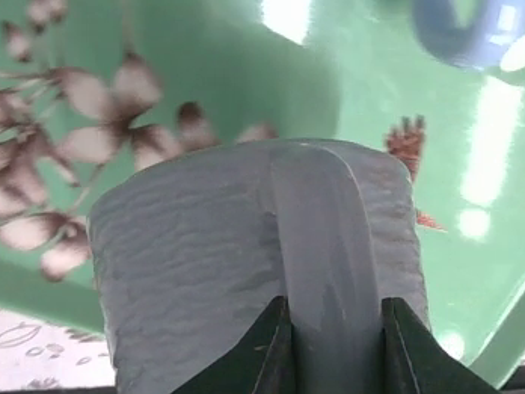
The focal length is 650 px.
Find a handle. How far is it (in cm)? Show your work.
Position in the image: (322, 222)
Edges: (289, 299), (378, 291)
Size in the image = sqrt((378 - 289)^2 + (299 - 291)^2) = 89 px
Physical size ≈ 1.7 cm
Distance from the camera = focal length * physical size / size in the image = 650 * 1.7 / 89 = 12.4 cm
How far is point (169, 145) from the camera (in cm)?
25.8
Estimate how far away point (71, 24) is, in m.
0.230
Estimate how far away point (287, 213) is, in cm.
12.9
